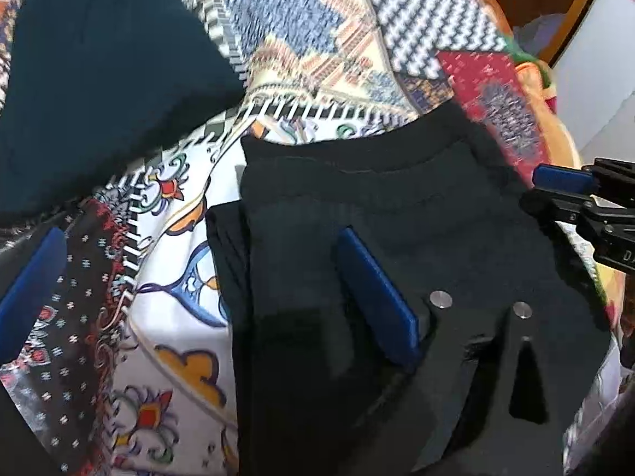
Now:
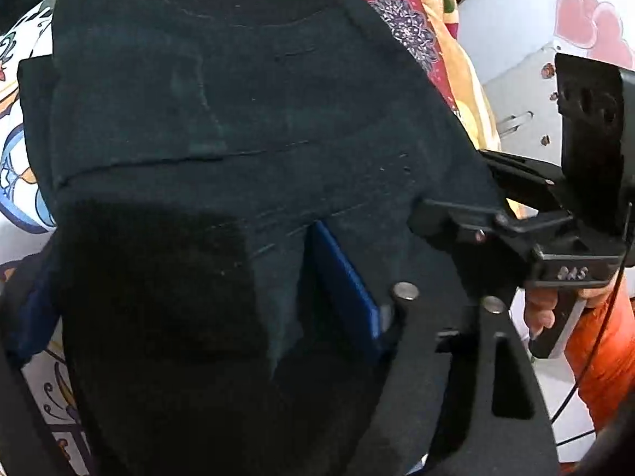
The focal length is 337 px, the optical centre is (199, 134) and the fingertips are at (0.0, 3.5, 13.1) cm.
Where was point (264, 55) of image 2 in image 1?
[409, 200]
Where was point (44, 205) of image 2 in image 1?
[226, 307]
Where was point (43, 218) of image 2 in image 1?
[225, 316]
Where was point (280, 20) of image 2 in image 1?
[419, 161]
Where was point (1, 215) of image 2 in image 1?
[187, 313]
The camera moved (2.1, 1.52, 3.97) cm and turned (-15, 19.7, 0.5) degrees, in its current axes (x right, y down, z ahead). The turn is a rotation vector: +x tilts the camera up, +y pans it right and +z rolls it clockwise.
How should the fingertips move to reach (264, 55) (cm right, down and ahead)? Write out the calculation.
Match in image 1: (409, 200)
Lens distortion: too large to triangulate
Depth ≈ 14.7 cm
Right of the camera ≈ 2.9 cm
Down from the camera ≈ -3.6 cm
From the fingertips = (right, down, depth) − fingertips = (2.9, -3.6, 14.7) − (0.0, 3.5, 13.1) = (2.9, -7.1, 1.6) cm
Would closing now pinch that exact spot? no
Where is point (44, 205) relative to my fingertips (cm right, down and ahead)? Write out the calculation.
Match in image 1: (226, 307)
Lens distortion: too large to triangulate
Depth ≈ 11.6 cm
Right of the camera ≈ -5.9 cm
Down from the camera ≈ 2.7 cm
From the fingertips = (right, down, depth) − fingertips = (-5.9, 2.7, 11.6) − (0.0, 3.5, 13.1) = (-5.9, -0.8, -1.5) cm
Would closing now pinch that exact spot? no
